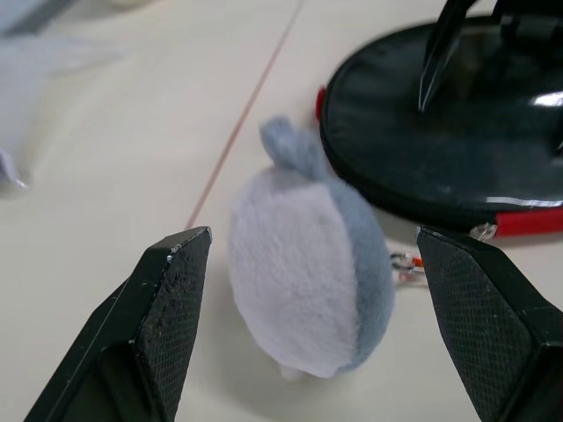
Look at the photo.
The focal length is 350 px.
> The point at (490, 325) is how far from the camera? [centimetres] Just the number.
6.7
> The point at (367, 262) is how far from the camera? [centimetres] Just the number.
11.5
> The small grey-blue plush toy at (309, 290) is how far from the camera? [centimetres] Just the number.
11.4
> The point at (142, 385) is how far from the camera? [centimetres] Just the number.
6.0
